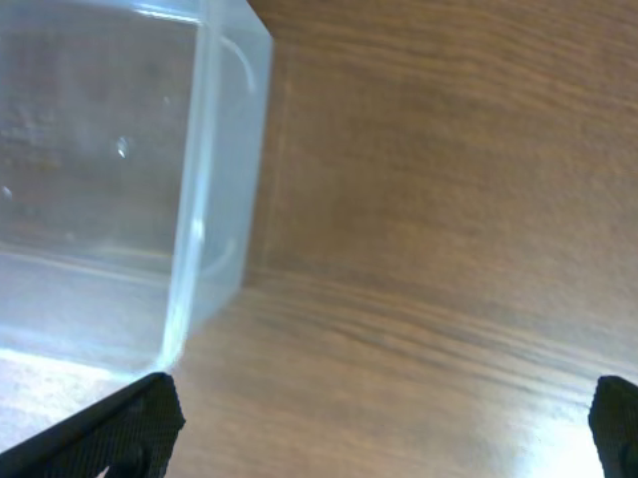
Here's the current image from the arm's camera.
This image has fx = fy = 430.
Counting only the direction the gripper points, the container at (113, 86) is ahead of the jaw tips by 20.9cm.
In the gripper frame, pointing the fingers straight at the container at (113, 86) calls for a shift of 16.8cm left and 4.6cm up.
